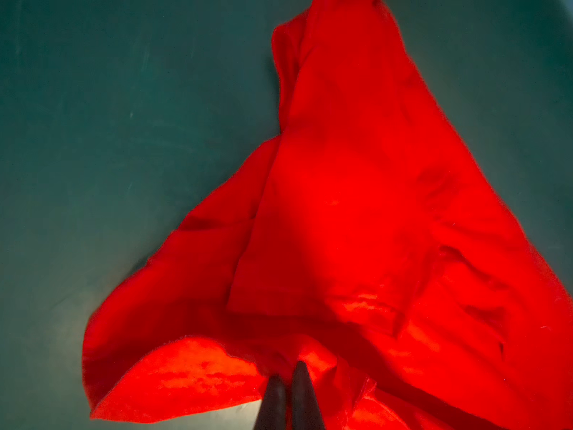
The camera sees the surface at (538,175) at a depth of 24.3 cm.
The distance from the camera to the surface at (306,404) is 6.8 cm.
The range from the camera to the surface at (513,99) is 22.1 cm.
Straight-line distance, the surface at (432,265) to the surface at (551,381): 25.4 cm.
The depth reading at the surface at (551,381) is 29.1 cm.
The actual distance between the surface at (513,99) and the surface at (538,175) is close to 8.1 cm.
